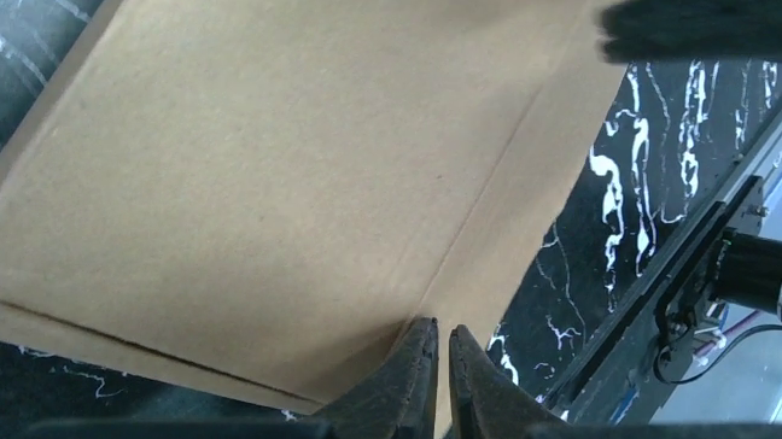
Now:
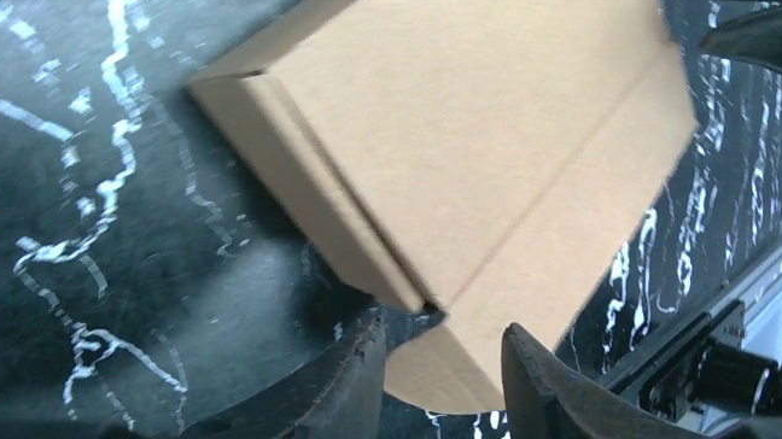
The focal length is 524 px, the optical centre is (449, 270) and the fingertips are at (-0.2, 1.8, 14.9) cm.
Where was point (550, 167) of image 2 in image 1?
[476, 174]
